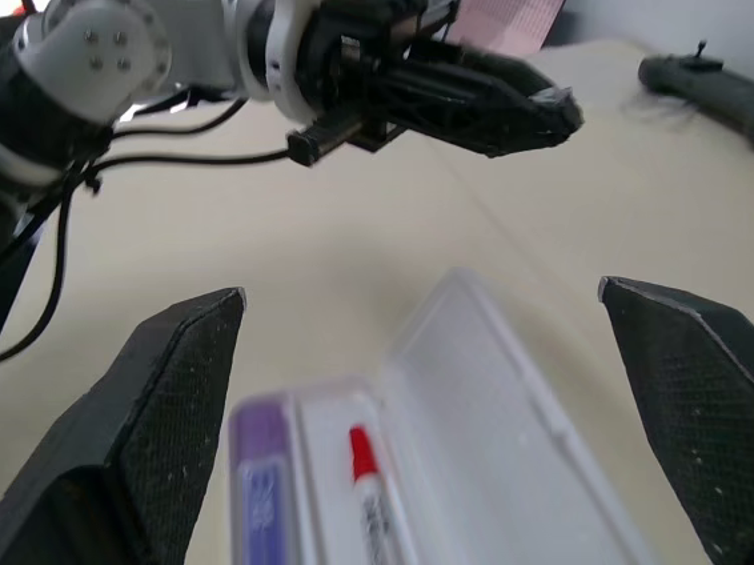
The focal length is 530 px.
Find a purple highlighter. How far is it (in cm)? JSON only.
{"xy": [261, 481], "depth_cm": 27.3}
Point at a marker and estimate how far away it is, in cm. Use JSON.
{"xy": [376, 524], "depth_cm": 25.4}
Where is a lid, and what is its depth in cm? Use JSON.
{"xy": [453, 381], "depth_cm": 26.4}
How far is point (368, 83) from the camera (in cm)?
20.3
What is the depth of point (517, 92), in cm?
18.1
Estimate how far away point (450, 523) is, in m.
0.25
